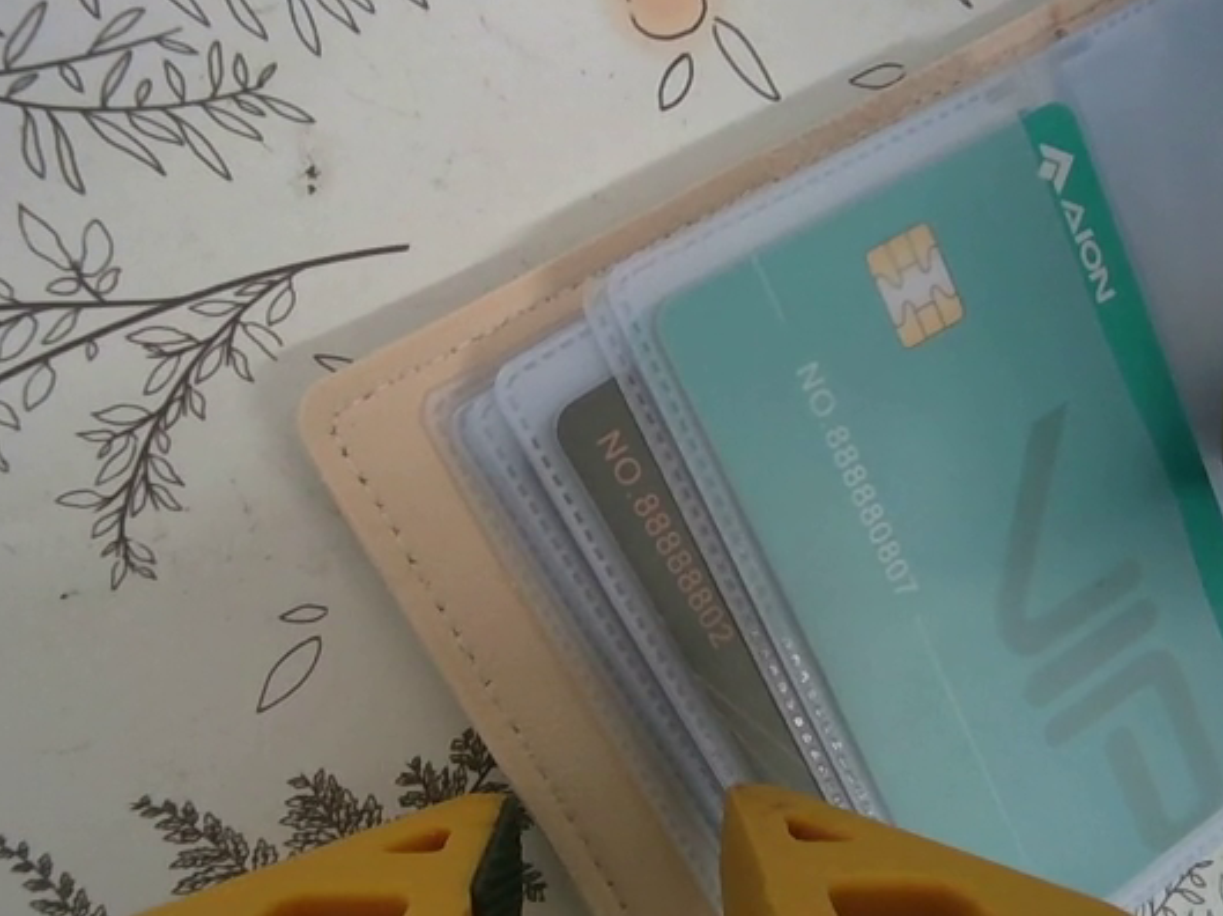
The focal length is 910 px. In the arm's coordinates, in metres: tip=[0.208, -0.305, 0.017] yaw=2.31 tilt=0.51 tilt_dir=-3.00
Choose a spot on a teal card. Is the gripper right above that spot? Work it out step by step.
Teal card: pixel (958, 542)
Spot straight below the gripper: (595, 804)
Error right in the image ≈ 0.038 m
Error up in the image ≈ 0.029 m
Image right, in the arm's axes = (cos(yaw), sin(yaw)) = (cos(2.31), sin(2.31)) = (-0.674, 0.739)
Image up, in the arm's axes = (-sin(yaw), cos(yaw)) = (-0.739, -0.674)
Move = error right × image right + error up × image up = 0.038 × (-0.674, 0.739) + 0.029 × (-0.739, -0.674) = (-0.047, 0.009) m
Goal = tip + move = (0.208, -0.305) + (-0.047, 0.009) = (0.161, -0.296) m
Distance to move = √((-0.047)² + 0.009²) = 0.048 m
Lined up (within 0.02 m)? 0.048 ≥ 0.02, so no
